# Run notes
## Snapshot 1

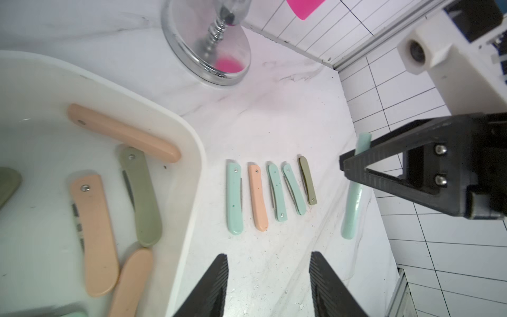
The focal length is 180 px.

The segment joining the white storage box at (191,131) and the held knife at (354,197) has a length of 16.6 centimeters.
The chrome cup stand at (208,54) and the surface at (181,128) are 15.7 centimeters apart.
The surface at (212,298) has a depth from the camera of 6.9 centimeters.
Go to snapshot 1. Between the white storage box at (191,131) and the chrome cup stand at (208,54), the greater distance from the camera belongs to the chrome cup stand.
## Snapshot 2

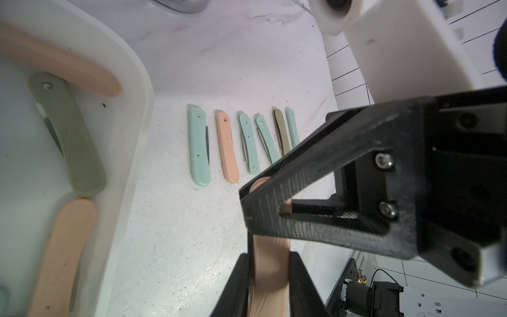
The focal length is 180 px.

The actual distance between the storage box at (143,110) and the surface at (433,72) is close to 18.4 centimeters.
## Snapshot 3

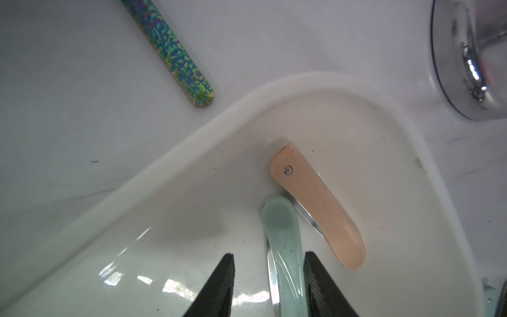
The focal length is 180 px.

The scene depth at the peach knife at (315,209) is 11.9 centimeters.
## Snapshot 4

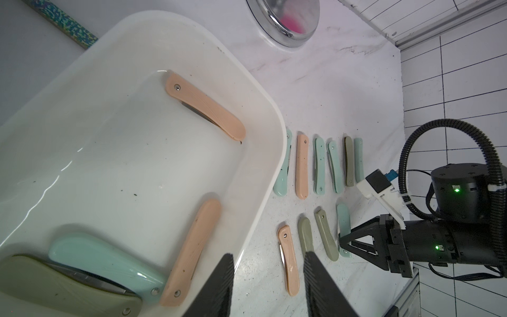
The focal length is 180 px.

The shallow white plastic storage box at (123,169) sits 16.1 centimeters from the camera.
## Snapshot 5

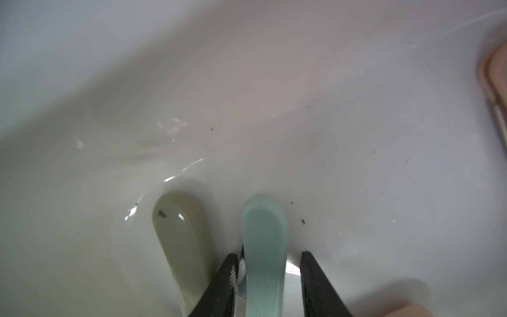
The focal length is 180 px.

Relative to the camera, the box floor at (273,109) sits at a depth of 7.7 centimeters.
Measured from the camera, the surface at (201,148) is 8.0 centimeters away.
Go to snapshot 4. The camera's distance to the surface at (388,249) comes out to 28.3 centimeters.
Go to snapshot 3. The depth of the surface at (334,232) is 12.6 centimeters.
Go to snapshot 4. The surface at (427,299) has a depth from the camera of 60.4 centimeters.
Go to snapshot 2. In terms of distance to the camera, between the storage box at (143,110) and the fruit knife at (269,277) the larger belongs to the storage box.
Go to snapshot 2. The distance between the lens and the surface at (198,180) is 22.3 centimeters.
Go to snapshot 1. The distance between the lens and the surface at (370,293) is 45.3 centimeters.
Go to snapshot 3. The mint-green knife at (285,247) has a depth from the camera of 11.3 centimeters.
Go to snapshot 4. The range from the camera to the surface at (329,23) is 37.1 centimeters.
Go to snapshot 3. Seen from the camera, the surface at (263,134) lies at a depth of 11.3 centimeters.
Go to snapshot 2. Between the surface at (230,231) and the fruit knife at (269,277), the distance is 18.5 centimeters.
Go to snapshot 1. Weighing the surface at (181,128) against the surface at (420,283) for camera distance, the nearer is the surface at (181,128).
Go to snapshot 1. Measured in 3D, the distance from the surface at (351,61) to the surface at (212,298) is 81.4 centimeters.
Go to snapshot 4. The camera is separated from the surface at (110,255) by 14.7 centimeters.
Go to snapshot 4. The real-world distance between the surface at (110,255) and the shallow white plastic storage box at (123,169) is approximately 6.7 centimeters.
